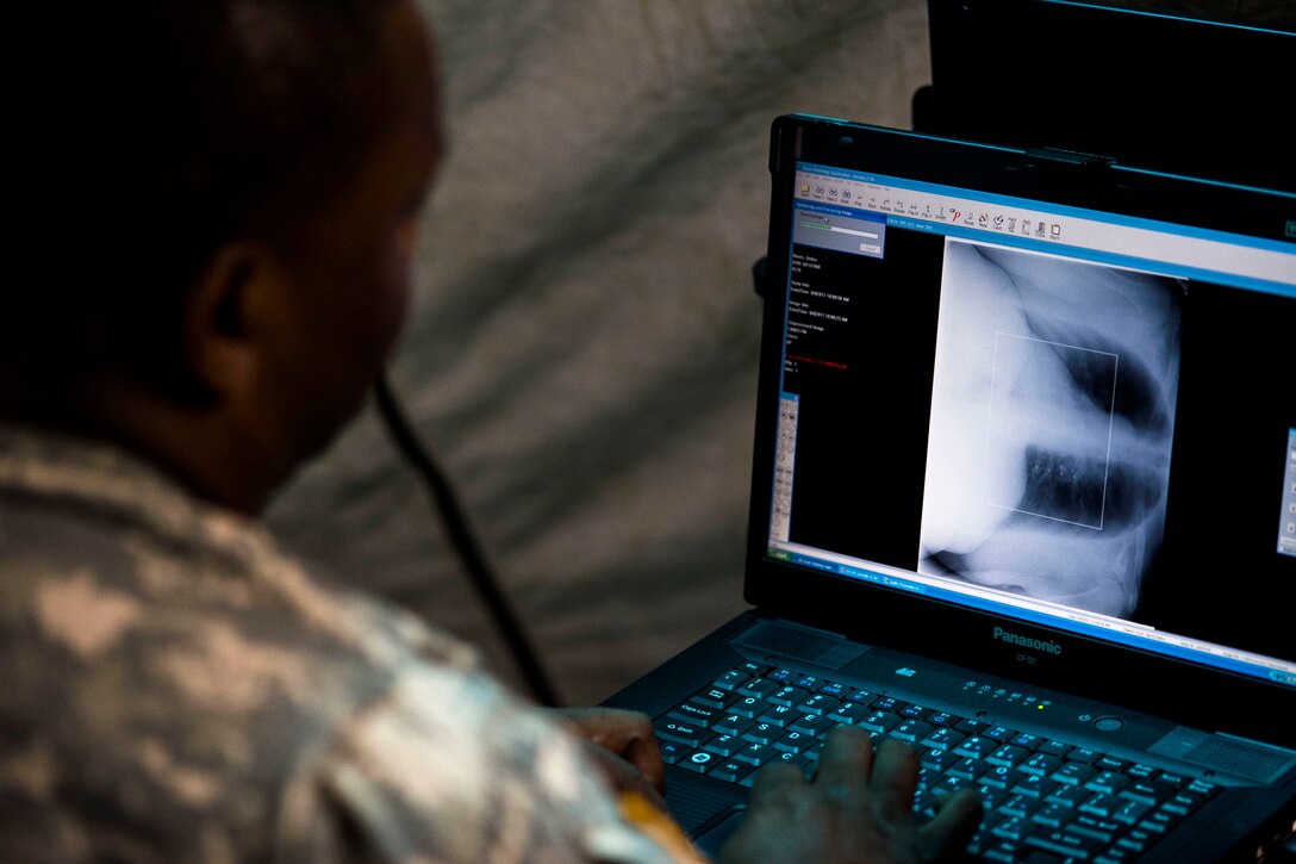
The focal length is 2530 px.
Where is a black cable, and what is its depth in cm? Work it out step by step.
Pixel: (466, 542)
Edge pixels: (378, 381), (550, 706)
Size in the image = √((550 - 378)² + (706 - 381)²) = 368 px
True size ≈ 26.4 cm
Depth = focal length · true size / size in the image = 2530 · 26.4 / 368 = 181.5 cm
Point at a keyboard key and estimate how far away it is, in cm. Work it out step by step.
Pixel: (1063, 844)
Edge pixels: (1026, 837), (1100, 849)
Size in the image = √((1100 - 1026)² + (849 - 837)²) = 75 px
True size ≈ 3.5 cm
Depth = focal length · true size / size in the image = 2530 · 3.5 / 75 = 118.1 cm
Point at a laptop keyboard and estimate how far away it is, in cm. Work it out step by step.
Pixel: (954, 760)
Edge pixels: (671, 710), (1179, 819)
Size in the image = √((1179 - 671)² + (819 - 710)²) = 520 px
True size ≈ 26.2 cm
Depth = focal length · true size / size in the image = 2530 · 26.2 / 520 = 127.5 cm
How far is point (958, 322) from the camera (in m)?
1.318
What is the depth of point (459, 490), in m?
1.799
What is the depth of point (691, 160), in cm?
167.2
